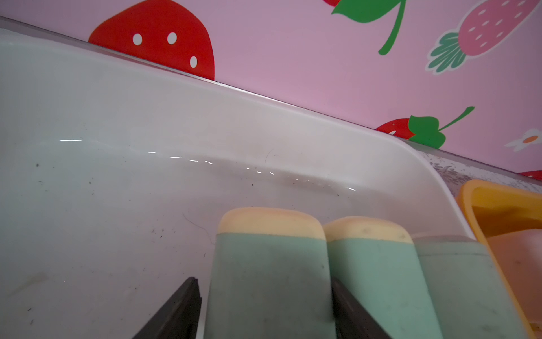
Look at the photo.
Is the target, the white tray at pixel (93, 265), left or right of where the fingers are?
left
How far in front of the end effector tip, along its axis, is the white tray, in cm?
2.6
